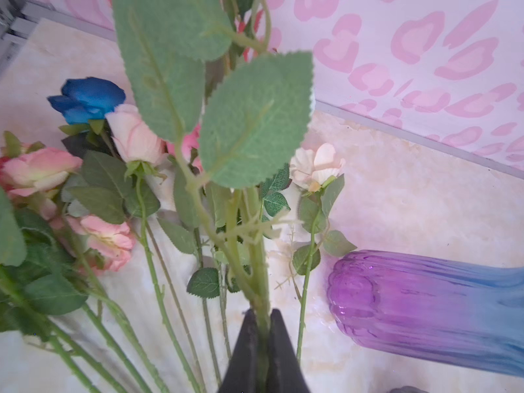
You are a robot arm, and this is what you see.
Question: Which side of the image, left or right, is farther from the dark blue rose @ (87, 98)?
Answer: right

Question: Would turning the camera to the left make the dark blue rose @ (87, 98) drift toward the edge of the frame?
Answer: no

